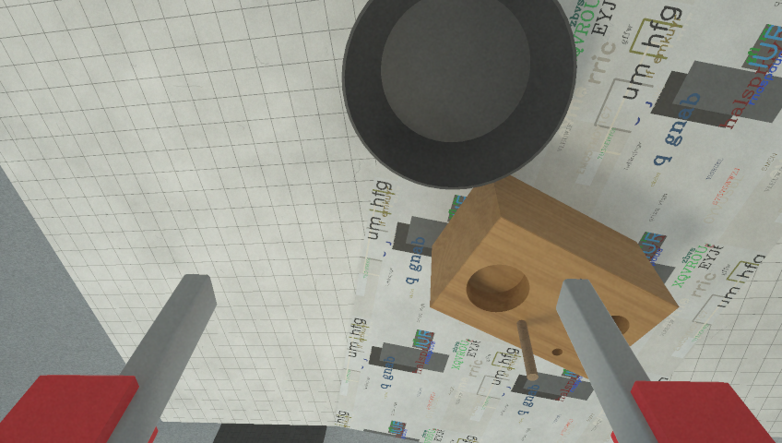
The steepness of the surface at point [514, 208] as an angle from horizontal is 90°.
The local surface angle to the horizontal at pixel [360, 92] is 64°.
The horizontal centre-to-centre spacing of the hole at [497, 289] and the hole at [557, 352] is 7 centimetres.
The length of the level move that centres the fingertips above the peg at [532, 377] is 17 centimetres.
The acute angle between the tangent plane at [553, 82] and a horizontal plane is 64°.
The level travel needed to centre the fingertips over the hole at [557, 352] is 21 centimetres.
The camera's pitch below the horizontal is 57°.
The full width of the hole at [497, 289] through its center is 4 centimetres.
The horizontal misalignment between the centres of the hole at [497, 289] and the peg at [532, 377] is 4 centimetres.
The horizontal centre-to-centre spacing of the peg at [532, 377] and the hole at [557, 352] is 4 centimetres.
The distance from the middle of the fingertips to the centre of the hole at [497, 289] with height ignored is 13 centimetres.
